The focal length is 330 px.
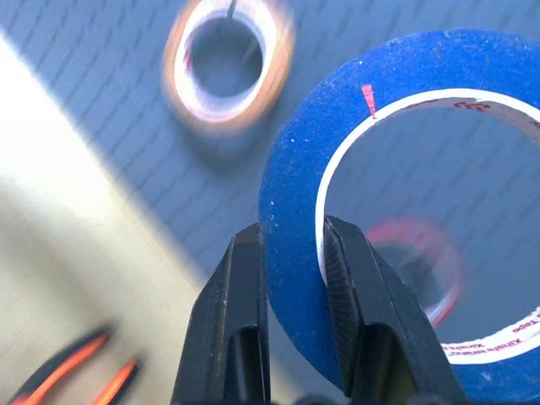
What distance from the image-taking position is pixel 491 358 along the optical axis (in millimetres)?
91

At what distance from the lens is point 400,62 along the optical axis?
3.82 inches

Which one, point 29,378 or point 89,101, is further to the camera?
point 89,101

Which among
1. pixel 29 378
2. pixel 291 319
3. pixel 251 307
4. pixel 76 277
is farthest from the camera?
pixel 76 277

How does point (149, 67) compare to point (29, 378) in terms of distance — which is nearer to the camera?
point (29, 378)

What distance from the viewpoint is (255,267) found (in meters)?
0.075

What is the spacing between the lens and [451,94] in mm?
96

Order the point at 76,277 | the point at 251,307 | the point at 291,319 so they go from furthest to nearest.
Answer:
the point at 76,277 > the point at 291,319 > the point at 251,307

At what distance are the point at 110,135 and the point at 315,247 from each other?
29.9 centimetres

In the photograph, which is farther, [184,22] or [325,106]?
[184,22]

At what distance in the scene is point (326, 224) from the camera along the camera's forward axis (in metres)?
0.094

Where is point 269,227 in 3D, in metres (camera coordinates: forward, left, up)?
(0.094, -0.001, -0.007)

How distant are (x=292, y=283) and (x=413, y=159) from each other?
19.9 centimetres

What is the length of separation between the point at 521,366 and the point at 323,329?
0.181ft

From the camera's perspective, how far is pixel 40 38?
0.315 metres

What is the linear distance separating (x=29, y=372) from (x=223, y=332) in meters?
0.251

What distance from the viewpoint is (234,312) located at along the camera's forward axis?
0.212 feet

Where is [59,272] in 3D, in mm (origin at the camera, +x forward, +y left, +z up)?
(283, 178, -61)

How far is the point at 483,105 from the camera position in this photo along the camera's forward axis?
0.328 ft

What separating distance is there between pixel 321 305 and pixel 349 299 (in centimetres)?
2.6

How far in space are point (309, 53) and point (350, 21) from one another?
1.52 inches

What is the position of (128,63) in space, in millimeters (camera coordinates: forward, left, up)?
(298, 124, 126)

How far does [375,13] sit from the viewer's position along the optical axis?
244 mm
